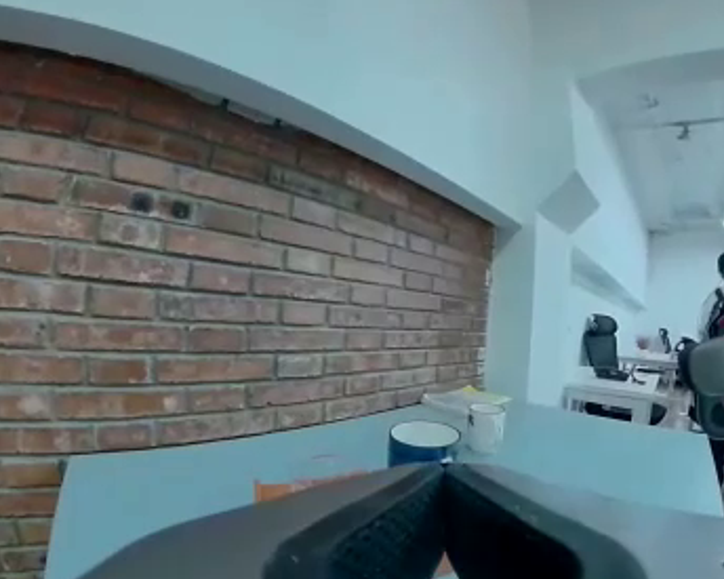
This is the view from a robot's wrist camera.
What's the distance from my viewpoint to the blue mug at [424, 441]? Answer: 295 millimeters
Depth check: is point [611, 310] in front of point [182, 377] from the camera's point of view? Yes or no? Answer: No
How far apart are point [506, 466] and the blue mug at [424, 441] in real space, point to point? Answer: 347 millimeters
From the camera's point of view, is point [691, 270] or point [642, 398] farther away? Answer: Point [691, 270]
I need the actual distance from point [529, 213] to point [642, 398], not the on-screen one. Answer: 962 millimeters
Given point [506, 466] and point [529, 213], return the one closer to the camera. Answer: Point [506, 466]
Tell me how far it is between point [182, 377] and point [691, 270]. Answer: 5940 millimeters
